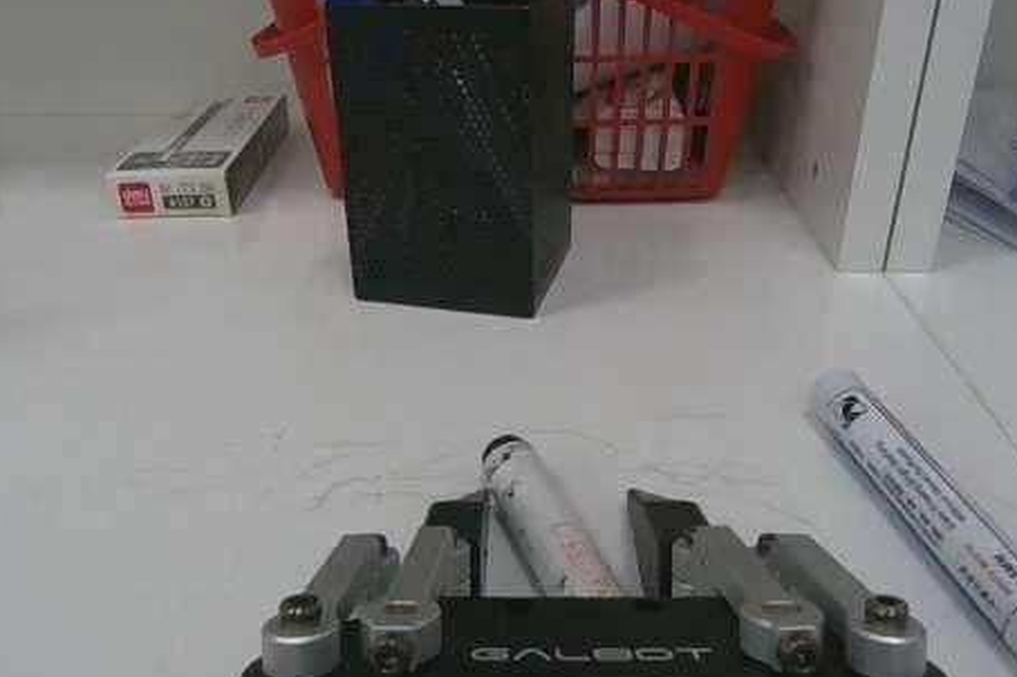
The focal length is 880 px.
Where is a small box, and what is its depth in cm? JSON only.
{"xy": [196, 153], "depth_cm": 43.0}
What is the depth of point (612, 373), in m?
0.291
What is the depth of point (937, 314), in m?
0.324
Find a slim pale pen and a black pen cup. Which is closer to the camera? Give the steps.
Slim pale pen: pixel (534, 512), depth ≈ 21.5 cm
Black pen cup: pixel (451, 149), depth ≈ 29.5 cm
Compare the depths: 21.5 < 29.5
Closer to the camera: slim pale pen
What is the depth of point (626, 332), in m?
0.314
